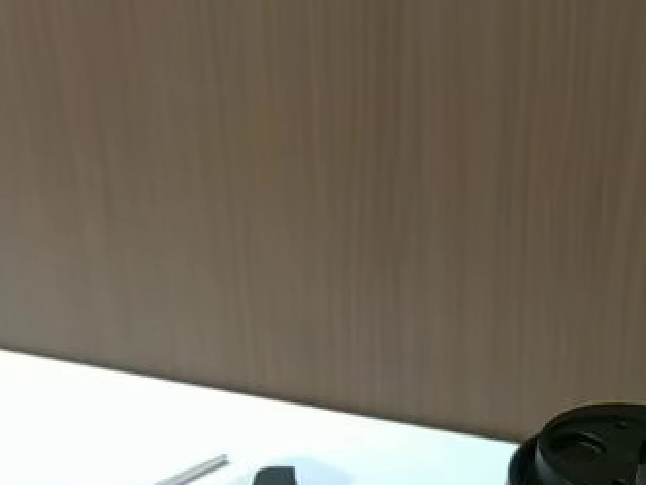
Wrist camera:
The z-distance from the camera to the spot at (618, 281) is 42.0cm.
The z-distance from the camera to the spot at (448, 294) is 46.4cm.
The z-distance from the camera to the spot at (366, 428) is 49.3cm.
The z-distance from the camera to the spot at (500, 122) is 42.2cm.
